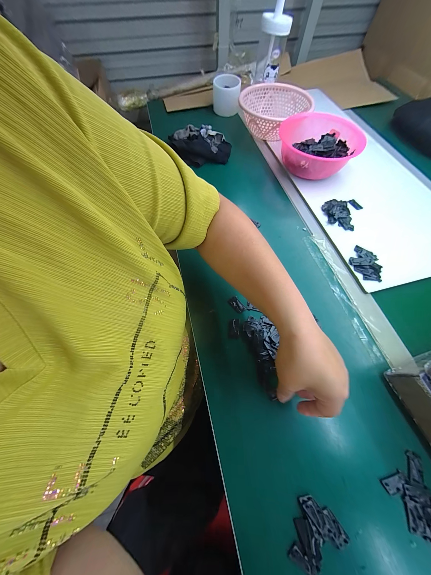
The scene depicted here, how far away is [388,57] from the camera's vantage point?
0.801 metres

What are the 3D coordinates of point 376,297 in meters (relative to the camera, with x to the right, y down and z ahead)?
(0.302, 0.019, 0.350)

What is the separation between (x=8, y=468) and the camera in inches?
5.08

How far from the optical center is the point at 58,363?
0.154 meters

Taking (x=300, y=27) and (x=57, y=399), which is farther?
(x=300, y=27)

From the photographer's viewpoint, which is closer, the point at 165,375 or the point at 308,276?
the point at 165,375

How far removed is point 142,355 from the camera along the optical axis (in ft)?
0.646

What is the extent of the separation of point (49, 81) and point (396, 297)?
52.4 centimetres

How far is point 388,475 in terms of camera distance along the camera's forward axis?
0.246 m

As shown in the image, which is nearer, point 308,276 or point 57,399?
point 57,399

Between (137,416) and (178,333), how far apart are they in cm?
9.0

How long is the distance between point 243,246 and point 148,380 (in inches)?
7.40

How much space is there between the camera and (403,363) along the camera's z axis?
296 mm

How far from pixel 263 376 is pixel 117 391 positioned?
21.6 centimetres

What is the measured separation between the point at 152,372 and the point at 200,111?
80.7 centimetres

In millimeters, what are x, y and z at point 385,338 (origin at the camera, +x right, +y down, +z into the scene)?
(290, 87, 319)

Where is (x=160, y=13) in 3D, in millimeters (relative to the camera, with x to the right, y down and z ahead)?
(-194, -963, 657)

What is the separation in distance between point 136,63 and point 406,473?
1.368 meters

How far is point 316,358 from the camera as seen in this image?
19.7 cm

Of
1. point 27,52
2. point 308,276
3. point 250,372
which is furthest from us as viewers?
point 308,276

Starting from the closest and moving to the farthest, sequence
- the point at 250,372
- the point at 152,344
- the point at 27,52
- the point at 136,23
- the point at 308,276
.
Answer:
1. the point at 27,52
2. the point at 152,344
3. the point at 250,372
4. the point at 308,276
5. the point at 136,23

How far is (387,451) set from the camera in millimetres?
258

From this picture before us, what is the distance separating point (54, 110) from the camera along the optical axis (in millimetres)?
117
